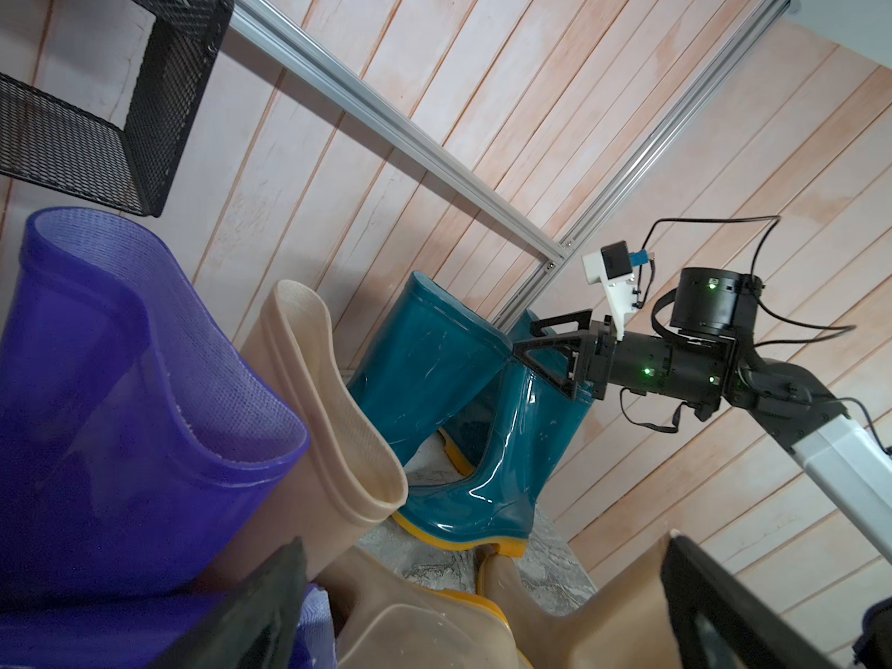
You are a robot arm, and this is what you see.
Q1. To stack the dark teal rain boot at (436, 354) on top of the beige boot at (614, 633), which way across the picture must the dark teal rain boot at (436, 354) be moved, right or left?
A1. right

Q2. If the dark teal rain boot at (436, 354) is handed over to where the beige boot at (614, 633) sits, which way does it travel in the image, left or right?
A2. right

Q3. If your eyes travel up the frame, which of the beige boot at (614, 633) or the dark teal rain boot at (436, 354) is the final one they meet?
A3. the dark teal rain boot

